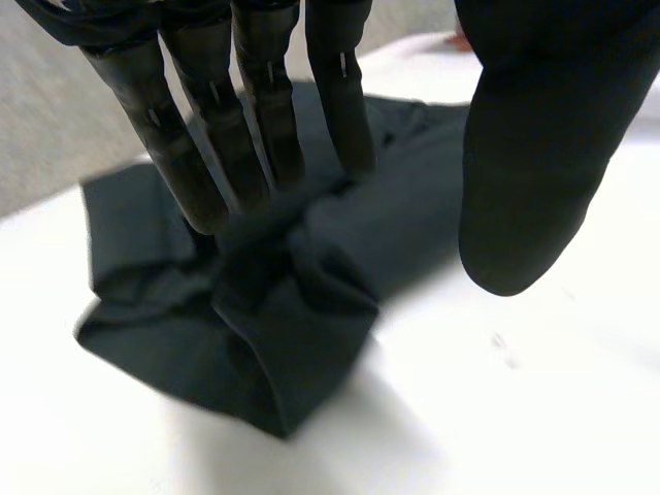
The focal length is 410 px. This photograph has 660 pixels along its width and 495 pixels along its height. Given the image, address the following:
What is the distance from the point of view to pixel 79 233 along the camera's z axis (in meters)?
0.479

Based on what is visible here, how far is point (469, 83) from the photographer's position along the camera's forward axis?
53.4 cm

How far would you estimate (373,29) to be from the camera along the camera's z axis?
0.897m

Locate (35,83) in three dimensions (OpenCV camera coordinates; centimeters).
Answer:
(-42.1, -24.0, 57.1)

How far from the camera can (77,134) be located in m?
0.622

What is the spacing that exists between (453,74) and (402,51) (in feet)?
0.934

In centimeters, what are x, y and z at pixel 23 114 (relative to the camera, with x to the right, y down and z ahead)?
(-44.1, -19.5, 57.5)

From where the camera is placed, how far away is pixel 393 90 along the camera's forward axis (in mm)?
599

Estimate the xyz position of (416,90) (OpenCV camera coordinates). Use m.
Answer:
(0.120, -0.227, 0.569)

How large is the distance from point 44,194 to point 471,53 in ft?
2.355

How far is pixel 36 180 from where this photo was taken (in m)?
0.608

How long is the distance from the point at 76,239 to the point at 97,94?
11.22 inches

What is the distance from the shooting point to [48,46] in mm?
568

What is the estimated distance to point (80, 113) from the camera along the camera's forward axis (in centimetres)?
61.6

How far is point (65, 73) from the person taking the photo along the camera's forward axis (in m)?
0.589
